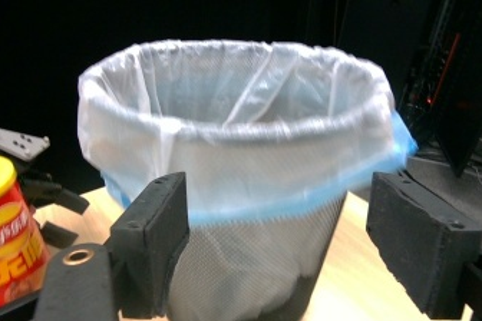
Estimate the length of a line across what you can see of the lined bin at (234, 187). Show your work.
Real span: about 27.9 cm
Edge pixels: (194, 41), (318, 271)
Span in the image = sqrt((318 - 194)^2 + (271 - 41)^2) = 261 px
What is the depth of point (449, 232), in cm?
6.7
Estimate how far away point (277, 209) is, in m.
0.186
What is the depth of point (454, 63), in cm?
183.6
